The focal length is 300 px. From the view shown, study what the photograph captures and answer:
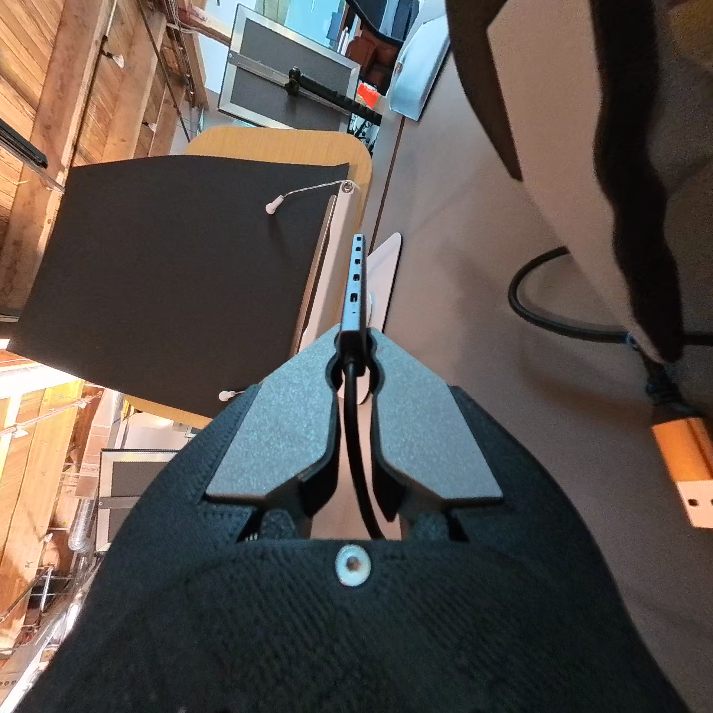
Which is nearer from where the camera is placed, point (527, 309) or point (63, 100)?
point (527, 309)

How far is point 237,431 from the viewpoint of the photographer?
0.261ft

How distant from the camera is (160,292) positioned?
34.4 centimetres

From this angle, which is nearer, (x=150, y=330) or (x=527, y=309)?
(x=527, y=309)

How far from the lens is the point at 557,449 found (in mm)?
136

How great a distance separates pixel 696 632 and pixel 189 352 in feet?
1.229

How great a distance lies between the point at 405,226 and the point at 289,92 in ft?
2.079

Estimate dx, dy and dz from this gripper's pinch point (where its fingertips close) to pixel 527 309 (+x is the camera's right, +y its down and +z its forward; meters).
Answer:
(0.097, -0.012, 0.017)

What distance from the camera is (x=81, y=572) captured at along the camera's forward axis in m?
4.996

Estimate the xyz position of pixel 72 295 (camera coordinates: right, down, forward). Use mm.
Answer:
(-368, -80, 388)

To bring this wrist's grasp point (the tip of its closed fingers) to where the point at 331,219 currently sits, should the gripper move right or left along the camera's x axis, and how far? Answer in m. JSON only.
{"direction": "left", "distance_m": 0.025}

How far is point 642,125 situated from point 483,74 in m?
0.044

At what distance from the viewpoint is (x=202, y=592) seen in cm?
4.7

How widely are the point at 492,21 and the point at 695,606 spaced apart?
17.3 cm

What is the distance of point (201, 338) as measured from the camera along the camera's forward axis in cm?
32.2

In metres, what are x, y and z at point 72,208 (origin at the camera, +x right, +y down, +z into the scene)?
(-0.399, -0.209, 0.421)

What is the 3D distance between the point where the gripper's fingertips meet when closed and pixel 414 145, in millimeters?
388

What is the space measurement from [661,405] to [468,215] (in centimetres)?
19.7

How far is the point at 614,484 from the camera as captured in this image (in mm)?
113

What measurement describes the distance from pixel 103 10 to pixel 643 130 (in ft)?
18.109

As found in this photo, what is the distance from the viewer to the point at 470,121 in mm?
283

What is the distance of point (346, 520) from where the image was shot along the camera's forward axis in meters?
0.333

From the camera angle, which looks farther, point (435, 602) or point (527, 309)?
point (527, 309)

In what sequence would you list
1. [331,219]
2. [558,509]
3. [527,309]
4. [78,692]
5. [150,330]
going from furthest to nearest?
1. [150,330]
2. [331,219]
3. [527,309]
4. [558,509]
5. [78,692]

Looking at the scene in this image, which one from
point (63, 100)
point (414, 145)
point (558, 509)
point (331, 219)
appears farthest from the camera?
point (63, 100)

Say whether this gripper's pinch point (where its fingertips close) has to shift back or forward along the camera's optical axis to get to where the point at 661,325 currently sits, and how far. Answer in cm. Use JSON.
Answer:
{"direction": "back", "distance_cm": 7.3}

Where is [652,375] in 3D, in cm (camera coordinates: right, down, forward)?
(10.6, 0.7, 10.8)
